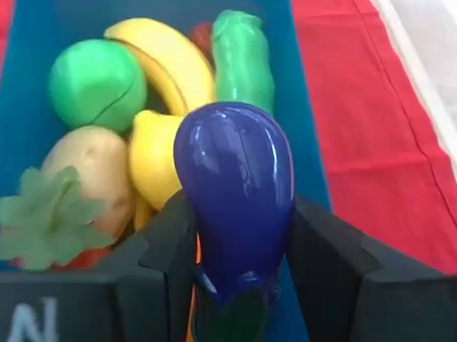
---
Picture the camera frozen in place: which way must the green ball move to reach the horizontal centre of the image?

Right

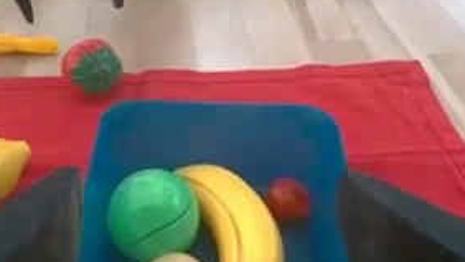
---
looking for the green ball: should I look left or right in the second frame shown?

Left

